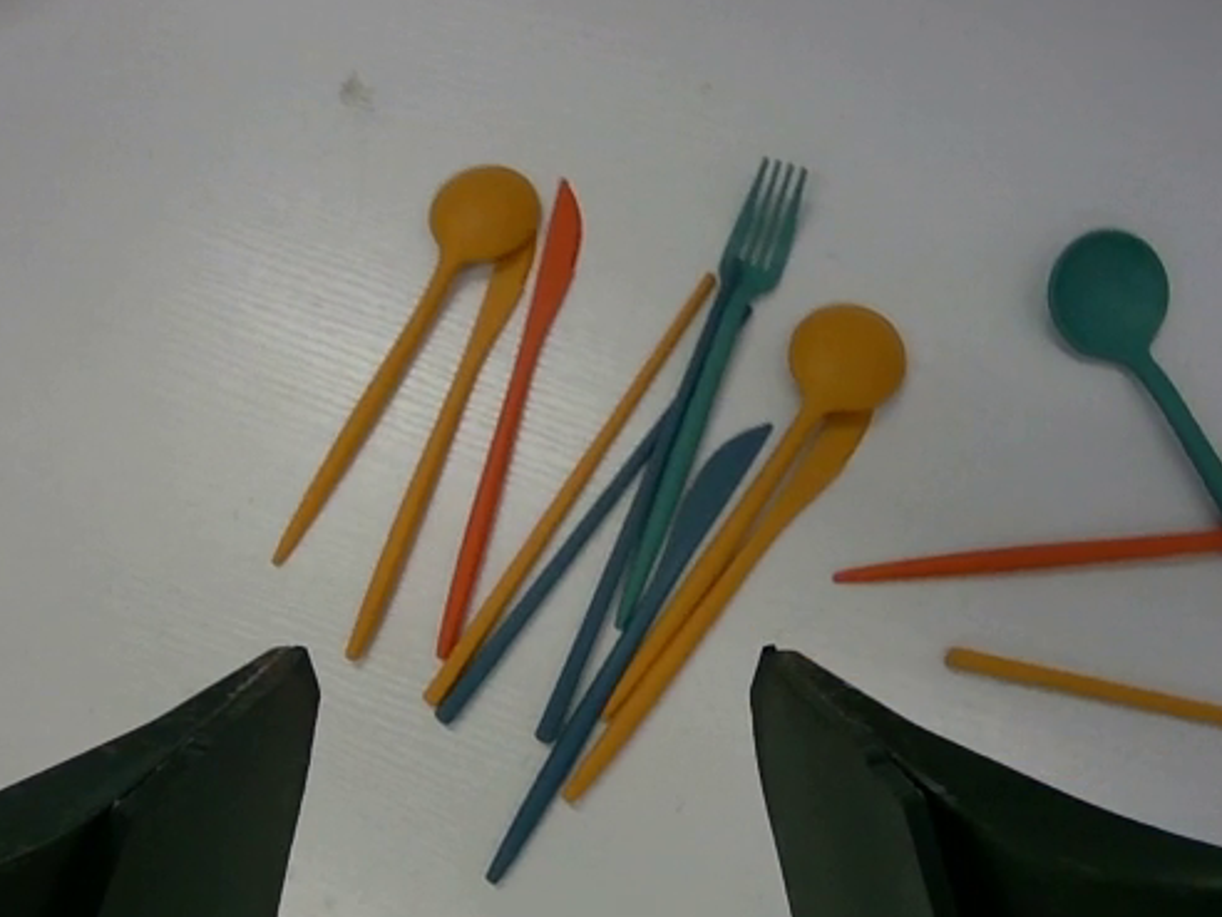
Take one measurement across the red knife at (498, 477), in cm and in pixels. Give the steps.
True size ≈ 17.7 cm
Edge pixels: (453, 648), (574, 197)
Size in pixels = √((574 − 453)² + (648 − 197)²) = 467 px
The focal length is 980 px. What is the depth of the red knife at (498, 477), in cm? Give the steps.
Depth = focal length × true size ÷ size in pixels = 980 × 17.7 ÷ 467 = 37.1 cm
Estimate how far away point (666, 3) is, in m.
0.385
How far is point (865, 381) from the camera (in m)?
0.341
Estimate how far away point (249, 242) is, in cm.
39.0
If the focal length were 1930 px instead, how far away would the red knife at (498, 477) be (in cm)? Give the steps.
Depth = focal length × true size ÷ size in pixels = 1930 × 17.7 ÷ 467 = 73.1 cm
